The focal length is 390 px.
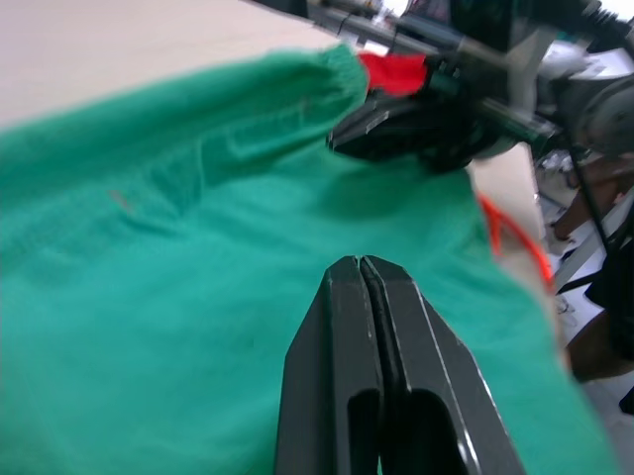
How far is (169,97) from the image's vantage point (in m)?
0.188

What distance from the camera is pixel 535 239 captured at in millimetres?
290

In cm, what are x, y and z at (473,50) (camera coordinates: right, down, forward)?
(8.2, -9.7, 20.1)

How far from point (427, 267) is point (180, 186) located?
0.403 ft

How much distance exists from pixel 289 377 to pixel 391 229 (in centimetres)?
14.5

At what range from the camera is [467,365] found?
0.203 feet

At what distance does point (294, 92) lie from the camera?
0.771 feet

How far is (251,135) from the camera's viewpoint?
0.216 meters

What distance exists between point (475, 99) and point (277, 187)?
11.3 centimetres

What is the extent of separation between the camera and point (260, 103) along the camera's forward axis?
0.726ft

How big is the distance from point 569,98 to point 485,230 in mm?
105

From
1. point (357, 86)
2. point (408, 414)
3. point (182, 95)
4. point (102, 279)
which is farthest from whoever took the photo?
point (357, 86)

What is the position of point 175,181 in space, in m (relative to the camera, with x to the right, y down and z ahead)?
(-0.066, -0.026, 0.184)

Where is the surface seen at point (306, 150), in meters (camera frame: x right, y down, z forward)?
(-0.005, -0.051, 0.231)

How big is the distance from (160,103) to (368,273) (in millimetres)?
152

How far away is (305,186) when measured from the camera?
8.23 inches

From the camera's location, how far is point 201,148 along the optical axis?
0.198 meters

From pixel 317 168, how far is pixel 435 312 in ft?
0.532

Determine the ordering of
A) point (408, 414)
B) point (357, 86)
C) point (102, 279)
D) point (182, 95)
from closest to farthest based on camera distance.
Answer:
point (408, 414)
point (102, 279)
point (182, 95)
point (357, 86)

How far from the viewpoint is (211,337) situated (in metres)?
0.130

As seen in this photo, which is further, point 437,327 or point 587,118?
point 587,118

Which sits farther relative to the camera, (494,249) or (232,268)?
(494,249)

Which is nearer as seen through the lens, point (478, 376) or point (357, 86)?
point (478, 376)
